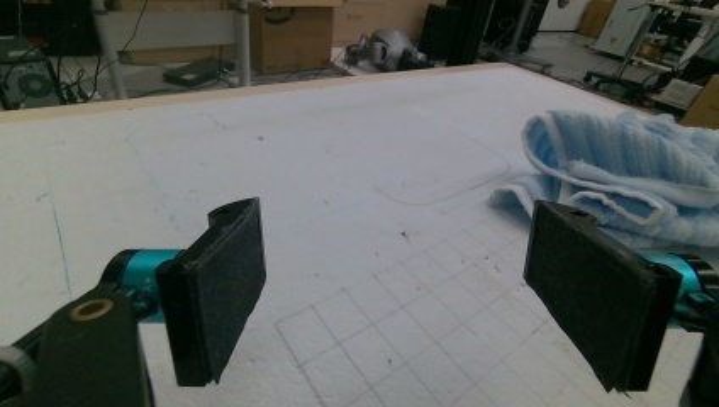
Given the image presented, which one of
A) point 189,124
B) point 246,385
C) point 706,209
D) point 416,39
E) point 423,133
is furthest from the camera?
point 416,39

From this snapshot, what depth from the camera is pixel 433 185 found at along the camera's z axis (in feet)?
0.944

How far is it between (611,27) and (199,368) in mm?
4627

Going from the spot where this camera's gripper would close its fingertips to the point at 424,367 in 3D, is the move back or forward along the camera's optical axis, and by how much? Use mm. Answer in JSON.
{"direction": "forward", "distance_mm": 49}

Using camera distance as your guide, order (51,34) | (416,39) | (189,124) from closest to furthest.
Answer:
(189,124)
(51,34)
(416,39)

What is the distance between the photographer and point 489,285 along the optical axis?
0.685 feet

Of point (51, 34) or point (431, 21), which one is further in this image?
point (431, 21)

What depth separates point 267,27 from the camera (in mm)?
2178

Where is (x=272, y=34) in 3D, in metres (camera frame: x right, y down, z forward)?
(-0.529, -1.020, 2.215)

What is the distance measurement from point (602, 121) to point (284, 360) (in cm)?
26.7

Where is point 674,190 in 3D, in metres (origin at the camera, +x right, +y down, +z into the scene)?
(0.212, -0.009, 0.247)

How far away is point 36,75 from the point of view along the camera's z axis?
3.996ft

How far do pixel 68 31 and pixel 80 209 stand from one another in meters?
2.164

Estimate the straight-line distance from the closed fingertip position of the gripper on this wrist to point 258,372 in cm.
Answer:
8.9

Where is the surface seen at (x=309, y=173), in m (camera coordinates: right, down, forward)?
(-0.038, -0.023, 0.279)

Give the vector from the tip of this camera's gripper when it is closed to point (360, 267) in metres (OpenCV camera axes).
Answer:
(-0.009, 0.028, 0.093)

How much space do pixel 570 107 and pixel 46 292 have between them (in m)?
0.579

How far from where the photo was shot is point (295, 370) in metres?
0.154

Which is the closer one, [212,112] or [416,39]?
[212,112]

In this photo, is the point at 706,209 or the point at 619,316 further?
the point at 706,209

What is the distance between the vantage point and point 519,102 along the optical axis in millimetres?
494

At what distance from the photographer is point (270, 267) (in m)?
0.198

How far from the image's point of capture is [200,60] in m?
2.244

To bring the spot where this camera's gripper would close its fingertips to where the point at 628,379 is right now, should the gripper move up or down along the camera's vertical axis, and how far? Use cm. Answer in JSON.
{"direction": "down", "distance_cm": 2.5}

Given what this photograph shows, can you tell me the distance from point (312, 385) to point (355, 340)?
28 millimetres

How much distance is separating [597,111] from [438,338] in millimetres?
489

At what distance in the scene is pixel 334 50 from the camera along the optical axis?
2761mm
